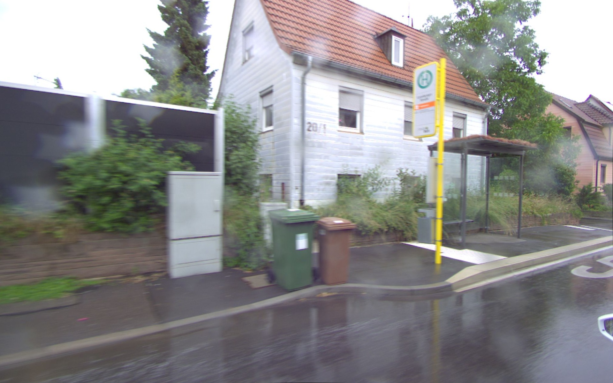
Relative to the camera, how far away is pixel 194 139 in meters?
5.35

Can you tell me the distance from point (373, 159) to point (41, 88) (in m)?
8.37

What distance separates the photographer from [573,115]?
928 inches

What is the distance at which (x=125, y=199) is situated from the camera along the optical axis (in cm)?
446

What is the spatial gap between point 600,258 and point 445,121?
683 centimetres

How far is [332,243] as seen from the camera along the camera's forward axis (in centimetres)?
459

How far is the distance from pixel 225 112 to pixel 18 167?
343 centimetres

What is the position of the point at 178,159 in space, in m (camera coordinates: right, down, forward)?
(-2.12, -0.54, 5.11)

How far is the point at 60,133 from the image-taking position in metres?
4.38

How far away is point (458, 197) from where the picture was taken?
9230mm

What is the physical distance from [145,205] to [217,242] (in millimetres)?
1199

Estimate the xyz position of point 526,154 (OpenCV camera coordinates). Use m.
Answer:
(10.23, -1.76, 14.79)

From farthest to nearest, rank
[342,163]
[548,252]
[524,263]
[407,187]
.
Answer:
[407,187], [342,163], [548,252], [524,263]

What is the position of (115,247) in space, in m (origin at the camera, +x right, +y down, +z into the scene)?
(-2.81, 0.74, 4.56)

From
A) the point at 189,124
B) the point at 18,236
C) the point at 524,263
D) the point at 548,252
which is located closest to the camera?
the point at 18,236

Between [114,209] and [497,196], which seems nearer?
[114,209]

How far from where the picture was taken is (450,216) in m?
9.51

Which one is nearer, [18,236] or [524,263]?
[18,236]

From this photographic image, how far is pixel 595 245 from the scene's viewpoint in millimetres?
8958

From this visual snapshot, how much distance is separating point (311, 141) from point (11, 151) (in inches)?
246

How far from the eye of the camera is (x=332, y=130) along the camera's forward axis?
9.31m

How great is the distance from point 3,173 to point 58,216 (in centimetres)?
81

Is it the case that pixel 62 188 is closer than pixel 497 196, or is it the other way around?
pixel 62 188
